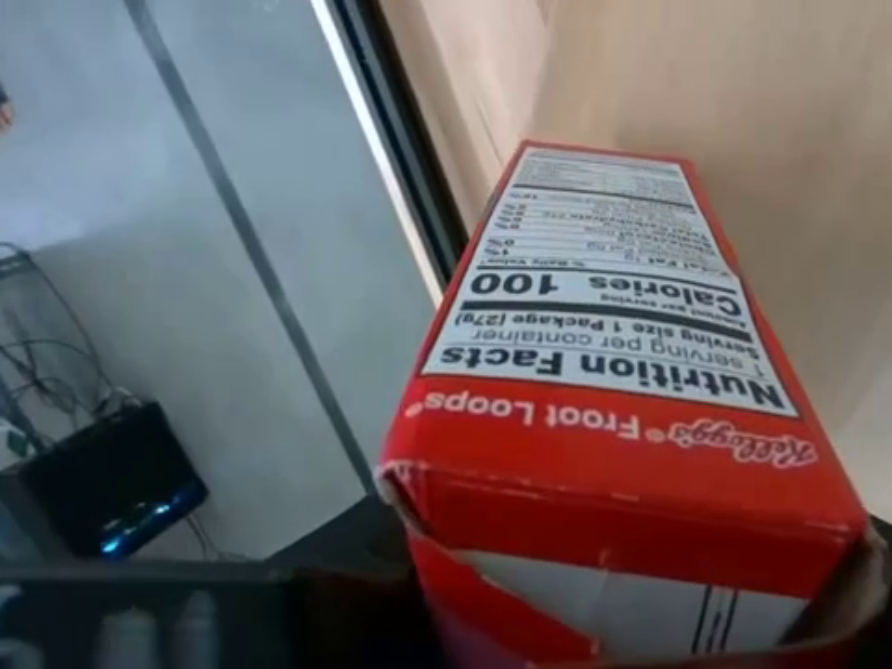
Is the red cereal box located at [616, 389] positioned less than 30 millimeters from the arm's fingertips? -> no
